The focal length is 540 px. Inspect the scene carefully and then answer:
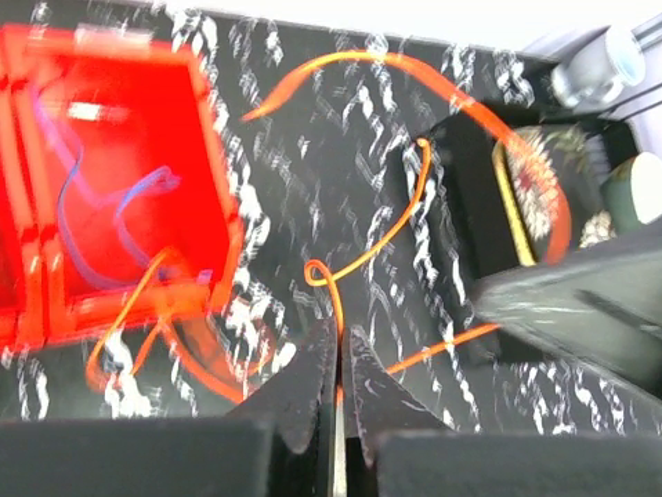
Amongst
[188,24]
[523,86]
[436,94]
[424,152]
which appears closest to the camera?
[188,24]

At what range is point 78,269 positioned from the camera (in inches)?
14.78

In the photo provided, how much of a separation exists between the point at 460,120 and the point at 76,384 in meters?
0.43

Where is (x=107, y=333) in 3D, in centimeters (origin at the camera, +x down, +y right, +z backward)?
(6.0, -15.7, -38.1)

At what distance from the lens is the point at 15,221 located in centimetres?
29.6

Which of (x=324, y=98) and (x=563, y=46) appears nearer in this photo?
(x=324, y=98)

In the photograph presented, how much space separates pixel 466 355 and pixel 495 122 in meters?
0.26

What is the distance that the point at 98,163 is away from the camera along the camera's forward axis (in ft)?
1.32

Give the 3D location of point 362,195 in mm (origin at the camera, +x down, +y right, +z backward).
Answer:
(-53, 32, -539)

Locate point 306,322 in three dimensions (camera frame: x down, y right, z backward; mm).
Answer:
(65, -21, -470)

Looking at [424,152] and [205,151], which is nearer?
[205,151]

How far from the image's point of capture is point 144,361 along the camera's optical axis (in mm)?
390

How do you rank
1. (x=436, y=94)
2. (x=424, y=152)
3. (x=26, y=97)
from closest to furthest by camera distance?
(x=26, y=97) < (x=424, y=152) < (x=436, y=94)

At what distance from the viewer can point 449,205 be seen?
1.988ft

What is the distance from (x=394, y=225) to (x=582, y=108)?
436 mm

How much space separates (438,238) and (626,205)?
0.956 ft

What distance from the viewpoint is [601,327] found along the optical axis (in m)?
0.19

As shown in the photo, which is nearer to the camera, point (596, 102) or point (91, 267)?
point (91, 267)

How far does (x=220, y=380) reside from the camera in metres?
0.42

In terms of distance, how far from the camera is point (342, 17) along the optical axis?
0.56m

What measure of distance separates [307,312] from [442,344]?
16.2cm

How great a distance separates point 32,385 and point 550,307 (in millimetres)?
323

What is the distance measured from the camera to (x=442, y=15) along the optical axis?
61.2 centimetres
